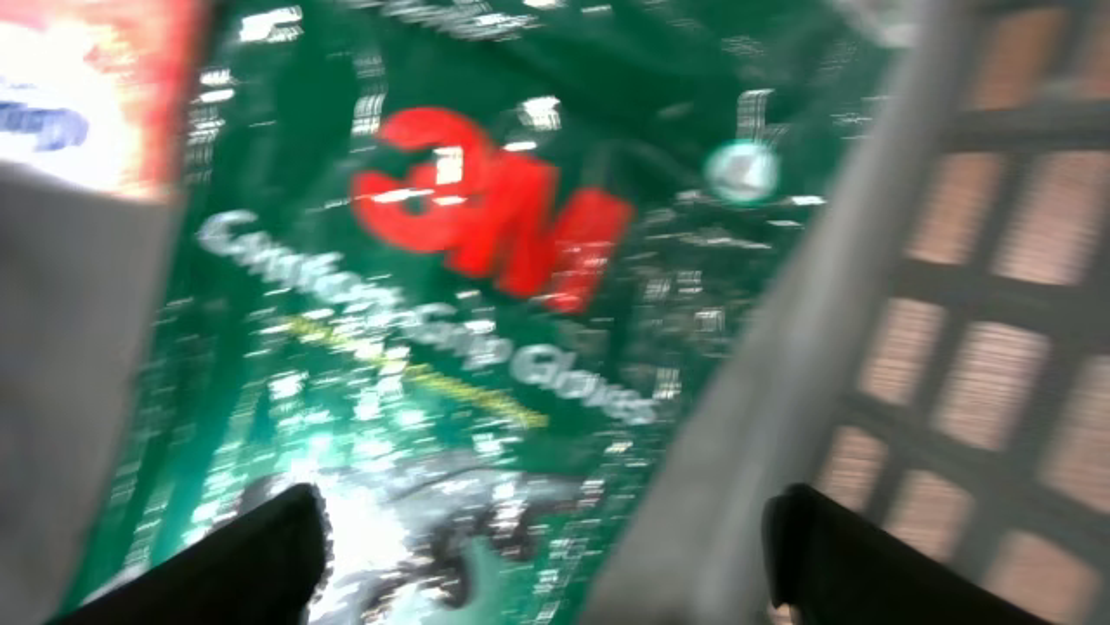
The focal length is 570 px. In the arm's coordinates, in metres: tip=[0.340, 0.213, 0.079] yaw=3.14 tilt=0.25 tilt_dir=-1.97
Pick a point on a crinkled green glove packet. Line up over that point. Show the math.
Crinkled green glove packet: at (507, 181)
Going straight down, the gripper lands at: (531, 387)
Offset right in the picture ≈ -0.006 m
Offset up in the picture ≈ 0.054 m
Picture right, in the arm's axes = (cos(yaw), sin(yaw)) = (cos(3.14), sin(3.14)) = (-1.000, 0.002)
Picture up, in the arm's axes = (-sin(yaw), cos(yaw)) = (-0.002, -1.000)
Move = offset right · picture right + offset up · picture up = -0.006 · (-1.000, 0.002) + 0.054 · (-0.002, -1.000) = (0.006, -0.054) m
New position = tip + move = (0.340, 0.213) + (0.006, -0.054) = (0.346, 0.159) m
Length of the move = √(0.006² + (-0.054)²) = 0.054 m
Lined up already (within 0.02 m)? 0.054 ≥ 0.02, so no
